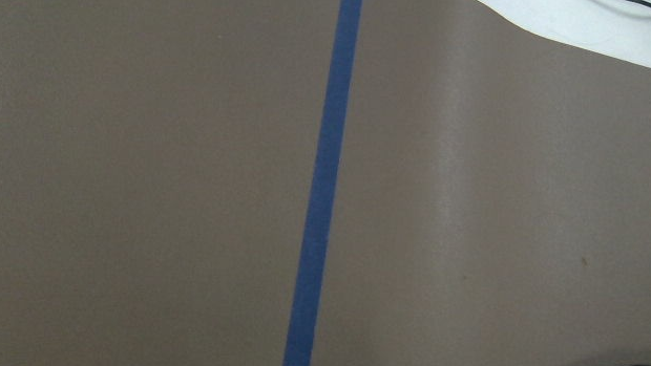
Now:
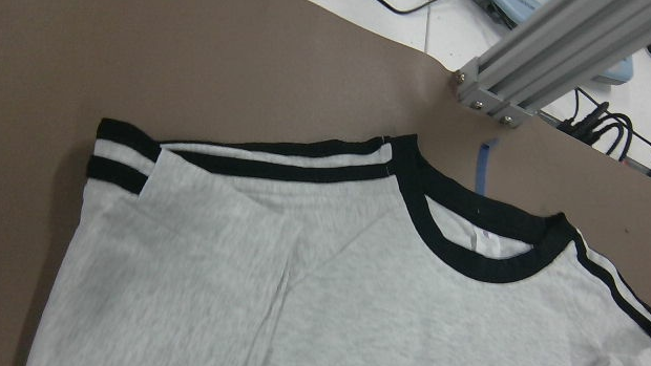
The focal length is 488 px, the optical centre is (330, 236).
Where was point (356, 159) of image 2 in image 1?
out of view
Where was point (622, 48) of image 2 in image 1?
out of view
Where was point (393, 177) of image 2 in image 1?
out of view
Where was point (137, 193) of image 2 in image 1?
out of view
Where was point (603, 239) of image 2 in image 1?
out of view
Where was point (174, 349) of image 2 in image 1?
out of view
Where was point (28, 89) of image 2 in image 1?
[518, 325]
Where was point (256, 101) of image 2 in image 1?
out of view
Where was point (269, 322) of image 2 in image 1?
out of view
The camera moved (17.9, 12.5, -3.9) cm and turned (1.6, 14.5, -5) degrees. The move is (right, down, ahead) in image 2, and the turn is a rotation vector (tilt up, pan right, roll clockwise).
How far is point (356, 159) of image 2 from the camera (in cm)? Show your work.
Match in image 1: out of view, so can't triangulate
Depth ~ 33.6 cm
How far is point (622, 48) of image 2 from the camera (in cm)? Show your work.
Match in image 1: out of view, so can't triangulate
Depth ~ 32.6 cm
